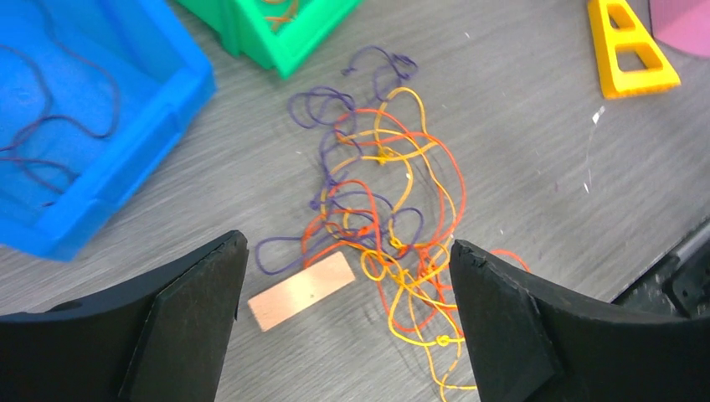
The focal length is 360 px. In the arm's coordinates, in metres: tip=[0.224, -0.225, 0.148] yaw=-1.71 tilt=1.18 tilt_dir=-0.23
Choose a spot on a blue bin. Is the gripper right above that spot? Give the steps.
Blue bin: pixel (74, 42)
Spot straight below the gripper: (313, 275)
Gap right in the picture ~ -0.191 m
Gap up in the picture ~ 0.172 m
Picture right, in the arm's axes = (cos(yaw), sin(yaw)) = (cos(-1.71), sin(-1.71)) = (-0.139, -0.990)
Picture up, in the arm's axes = (-sin(yaw), cos(yaw)) = (0.990, -0.139)
Move = gap right * picture right + gap up * picture up = -0.191 * (-0.139, -0.990) + 0.172 * (0.990, -0.139) = (0.197, 0.165) m
Goal = tip + move = (0.224, -0.225) + (0.197, 0.165) = (0.421, -0.060) m
Length of the move = sqrt(0.197**2 + 0.165**2) = 0.257 m
Lined up (within 0.02 m)? 0.257 >= 0.02, so no
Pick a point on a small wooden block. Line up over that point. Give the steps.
Small wooden block: pixel (306, 288)
Spot straight below the gripper: (313, 275)
Gap right in the picture ~ -0.005 m
Gap up in the picture ~ -0.010 m
Picture right, in the arm's axes = (cos(yaw), sin(yaw)) = (cos(-1.71), sin(-1.71)) = (-0.139, -0.990)
Picture up, in the arm's axes = (-sin(yaw), cos(yaw)) = (0.990, -0.139)
Move = gap right * picture right + gap up * picture up = -0.005 * (-0.139, -0.990) + (-0.010) * (0.990, -0.139) = (-0.009, 0.006) m
Goal = tip + move = (0.224, -0.225) + (-0.009, 0.006) = (0.215, -0.219) m
Length of the move = sqrt((-0.009)**2 + 0.006**2) = 0.011 m
Lined up before the move (within 0.02 m)? 0.011 < 0.02, so yes
